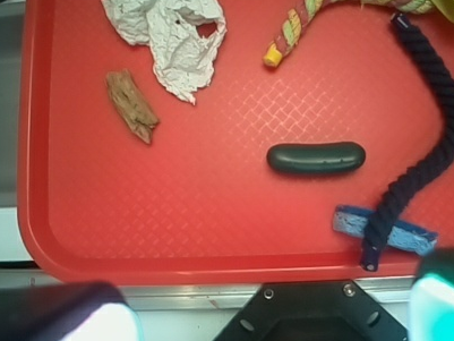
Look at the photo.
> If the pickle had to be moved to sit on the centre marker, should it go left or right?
Left.
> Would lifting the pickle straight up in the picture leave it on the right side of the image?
Yes.
